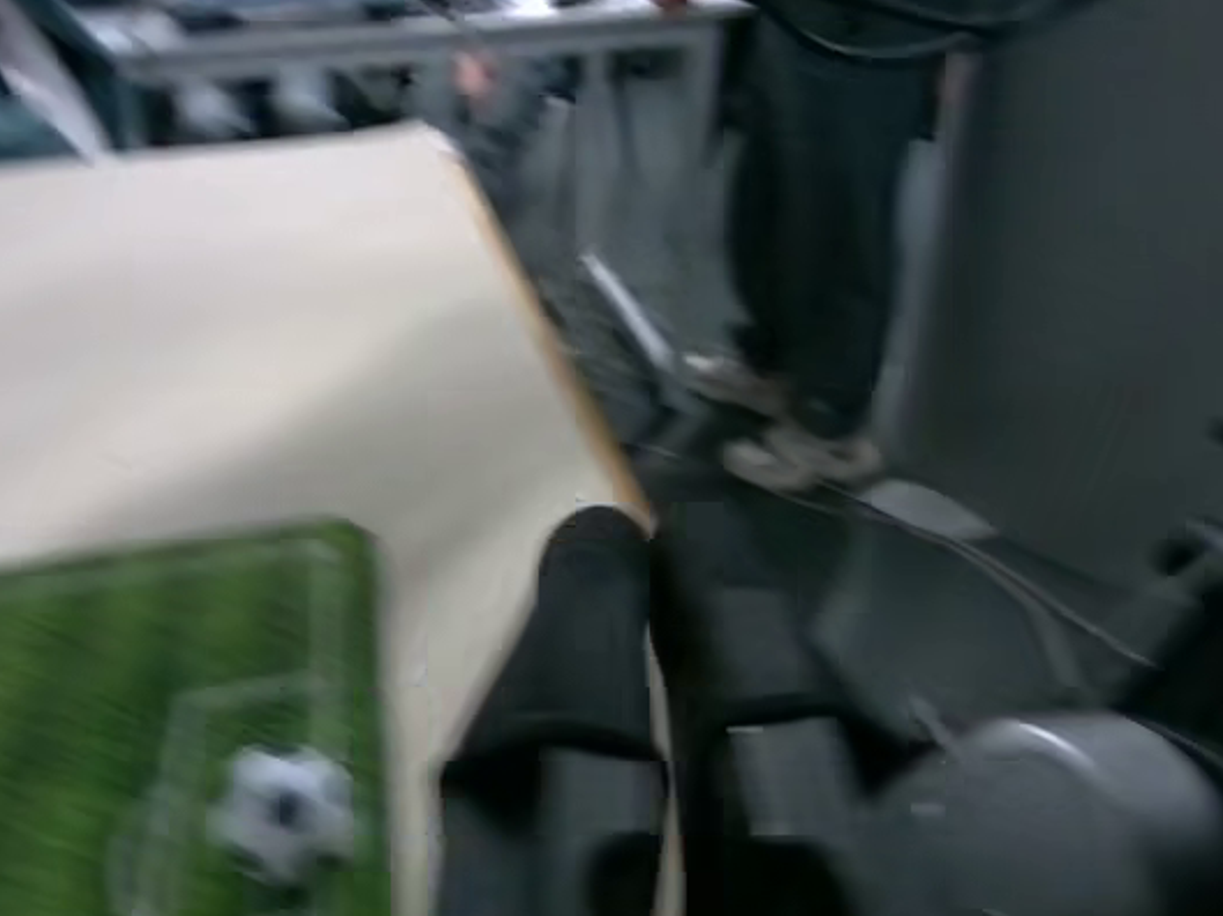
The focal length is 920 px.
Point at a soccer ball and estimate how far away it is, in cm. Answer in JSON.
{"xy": [285, 815], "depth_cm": 16.3}
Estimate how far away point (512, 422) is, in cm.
29.3
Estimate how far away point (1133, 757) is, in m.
0.208
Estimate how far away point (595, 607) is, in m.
0.080
